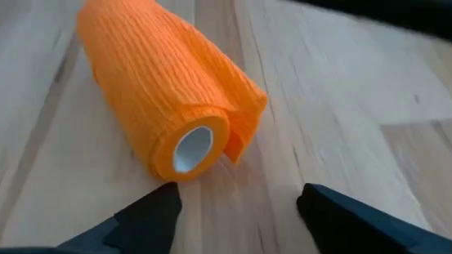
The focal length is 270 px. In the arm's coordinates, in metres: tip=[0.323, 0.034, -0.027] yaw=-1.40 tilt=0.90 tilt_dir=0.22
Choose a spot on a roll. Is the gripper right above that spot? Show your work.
Roll: at (187, 103)
Where the gripper would land: (244, 193)
Offset right in the picture ~ -0.016 m
Offset up in the picture ~ 0.011 m
Picture right, in the arm's axes = (cos(yaw), sin(yaw)) = (cos(-1.40), sin(-1.40)) = (0.170, -0.985)
Picture up, in the arm's axes = (-sin(yaw), cos(yaw)) = (0.985, 0.170)
Move = offset right * picture right + offset up * picture up = -0.016 * (0.170, -0.985) + 0.011 * (0.985, 0.170) = (0.008, 0.018) m
Target = tip + move = (0.323, 0.034) + (0.008, 0.018) = (0.331, 0.052) m
Length of the move = sqrt(0.008**2 + 0.018**2) = 0.01970 m
Lined up (within 0.02 m)? 0.01970 < 0.02, so yes
